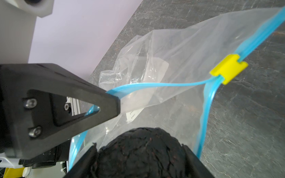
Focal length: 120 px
Query: Need depth of the spot at (x=203, y=24) from the camera. (in cm) Answer in JSON.
Result: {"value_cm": 26.7}
Query: Please report how much more distance separates the camera from the spot at (x=230, y=7) than from the spot at (x=178, y=174). (in cm) Answer in JSON.
Result: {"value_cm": 17.7}
Query: Looking at this photo, what's the depth of the spot at (x=32, y=39)? (in cm) Answer in JSON.
Result: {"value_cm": 10.7}
Query: What's farther from the viewpoint: the spot at (x=257, y=145) or the spot at (x=189, y=101)? Answer in JSON.
Result: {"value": "spot at (x=189, y=101)"}
Query: Determine whether the spot at (x=265, y=153) is positioned at a distance of less than 30 cm from the camera. Answer in JSON.
Result: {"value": true}
